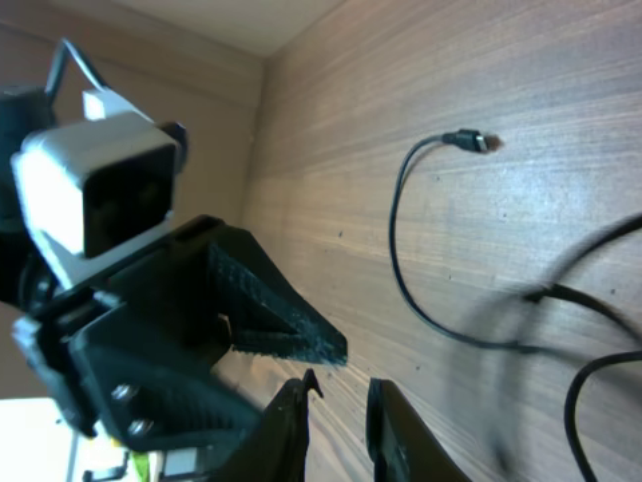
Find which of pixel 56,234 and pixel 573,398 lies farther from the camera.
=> pixel 573,398
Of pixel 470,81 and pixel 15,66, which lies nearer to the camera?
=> pixel 470,81
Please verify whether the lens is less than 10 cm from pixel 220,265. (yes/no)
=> no
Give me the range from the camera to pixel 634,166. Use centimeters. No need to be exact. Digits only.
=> 27
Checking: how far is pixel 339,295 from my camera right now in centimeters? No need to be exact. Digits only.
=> 58
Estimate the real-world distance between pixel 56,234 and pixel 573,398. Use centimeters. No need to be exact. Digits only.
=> 32
